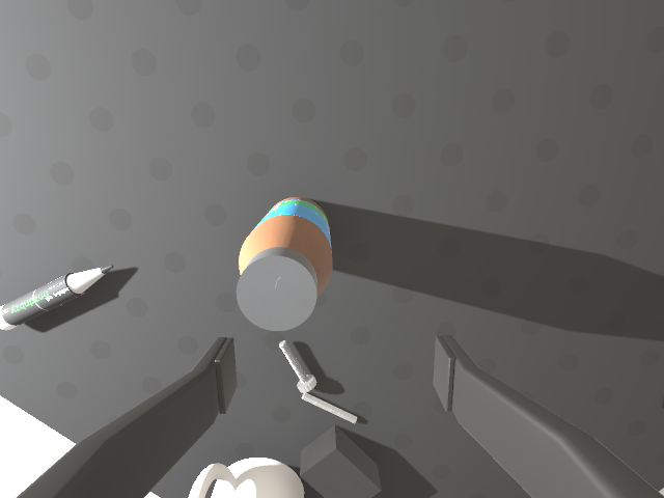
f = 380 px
quick check: the marker near (48, 297) left or right of the tool tip
left

Determine whether the bottle near (282, 268) or the driver bit near (329, 408) is closer to the gripper's fingertip.
bottle

Give the straight-line distance between the bolt near (304, 379) and the tool tip. Give it in meters. Digits only.
0.135

